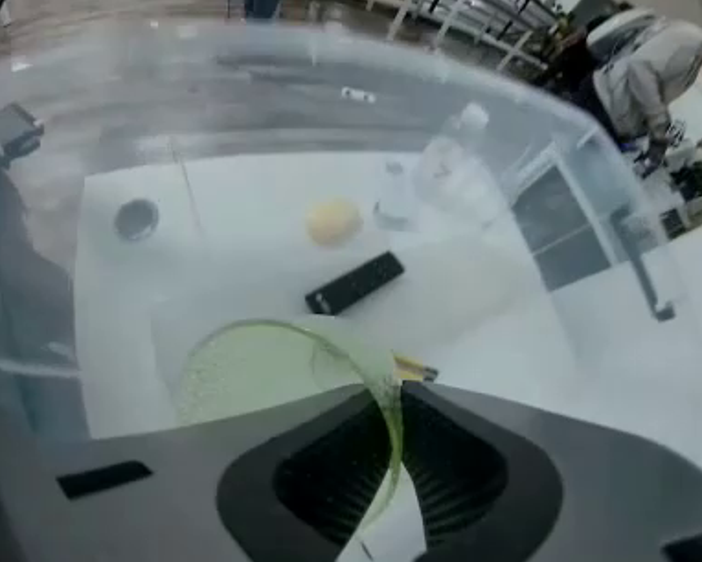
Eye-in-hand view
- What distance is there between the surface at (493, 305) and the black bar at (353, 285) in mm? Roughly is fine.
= 265
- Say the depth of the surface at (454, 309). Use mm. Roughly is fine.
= 442
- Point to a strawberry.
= strawberry not found
